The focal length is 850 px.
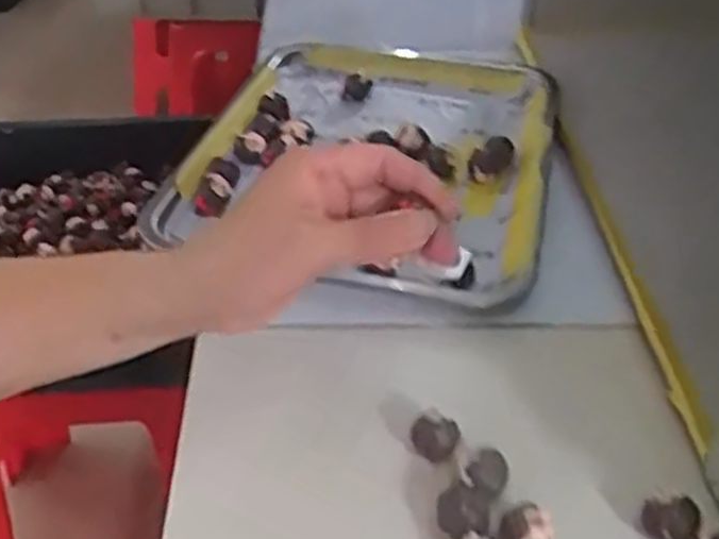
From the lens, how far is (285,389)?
46.5 centimetres

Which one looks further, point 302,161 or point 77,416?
point 77,416

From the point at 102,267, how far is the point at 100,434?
1106 mm

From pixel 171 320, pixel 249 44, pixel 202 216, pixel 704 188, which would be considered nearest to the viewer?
pixel 171 320

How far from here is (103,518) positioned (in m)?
1.361

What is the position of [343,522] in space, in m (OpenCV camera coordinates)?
(-0.008, 0.121, 0.404)

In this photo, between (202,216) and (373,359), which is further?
(202,216)

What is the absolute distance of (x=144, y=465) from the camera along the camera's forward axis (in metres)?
1.362

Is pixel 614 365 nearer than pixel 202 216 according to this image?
Yes

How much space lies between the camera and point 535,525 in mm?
380

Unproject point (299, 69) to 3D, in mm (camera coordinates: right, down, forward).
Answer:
(-56, -186, 789)

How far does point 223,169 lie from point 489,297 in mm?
218

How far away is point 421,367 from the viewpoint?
496mm

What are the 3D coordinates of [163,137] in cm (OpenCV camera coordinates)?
(-26.5, -17.8, 113.6)

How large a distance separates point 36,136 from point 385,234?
0.896 meters

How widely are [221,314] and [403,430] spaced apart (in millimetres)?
137

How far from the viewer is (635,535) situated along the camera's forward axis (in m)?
0.404

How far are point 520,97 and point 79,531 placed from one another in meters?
1.033

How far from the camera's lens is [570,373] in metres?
0.494

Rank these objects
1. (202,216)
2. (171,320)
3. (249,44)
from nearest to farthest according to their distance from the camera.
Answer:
(171,320)
(202,216)
(249,44)

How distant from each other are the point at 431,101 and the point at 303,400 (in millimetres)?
375

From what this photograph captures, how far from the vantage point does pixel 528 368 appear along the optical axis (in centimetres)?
49.9

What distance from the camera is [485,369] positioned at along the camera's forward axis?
498 mm
